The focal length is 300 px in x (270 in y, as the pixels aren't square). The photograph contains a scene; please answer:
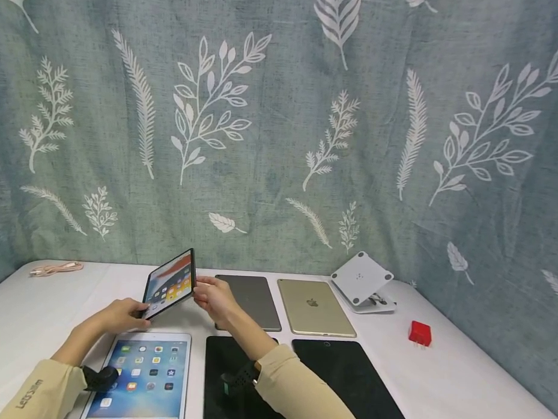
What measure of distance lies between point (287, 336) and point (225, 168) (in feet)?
1.351

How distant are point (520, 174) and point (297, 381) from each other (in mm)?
564

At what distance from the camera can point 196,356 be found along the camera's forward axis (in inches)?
19.13

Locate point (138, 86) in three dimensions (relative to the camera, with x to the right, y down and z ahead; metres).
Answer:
(-0.274, -0.270, 0.553)

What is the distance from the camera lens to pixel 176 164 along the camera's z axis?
629 millimetres

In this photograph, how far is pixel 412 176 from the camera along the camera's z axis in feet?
2.491

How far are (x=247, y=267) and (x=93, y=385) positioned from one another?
463mm

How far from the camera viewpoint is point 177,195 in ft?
2.168

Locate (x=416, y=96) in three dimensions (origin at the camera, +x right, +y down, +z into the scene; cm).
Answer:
(29.3, -27.2, 69.3)

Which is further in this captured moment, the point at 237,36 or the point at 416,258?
the point at 416,258

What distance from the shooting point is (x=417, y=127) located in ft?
2.353

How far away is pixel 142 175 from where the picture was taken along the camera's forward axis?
0.642m

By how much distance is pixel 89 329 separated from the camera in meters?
0.394

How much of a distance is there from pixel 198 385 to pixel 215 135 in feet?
1.700

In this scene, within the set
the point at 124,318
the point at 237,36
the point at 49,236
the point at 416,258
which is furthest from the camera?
the point at 416,258

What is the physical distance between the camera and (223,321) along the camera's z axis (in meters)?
0.475

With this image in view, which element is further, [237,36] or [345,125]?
[345,125]

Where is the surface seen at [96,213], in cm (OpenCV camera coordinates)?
(-43.2, 1.0, 65.4)

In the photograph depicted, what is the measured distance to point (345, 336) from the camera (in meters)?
0.608

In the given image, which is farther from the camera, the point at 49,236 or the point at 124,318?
the point at 49,236

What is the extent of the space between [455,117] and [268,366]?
0.665 meters

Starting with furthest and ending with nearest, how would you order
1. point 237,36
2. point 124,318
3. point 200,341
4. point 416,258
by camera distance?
point 416,258, point 237,36, point 200,341, point 124,318

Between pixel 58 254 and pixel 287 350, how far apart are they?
0.634m
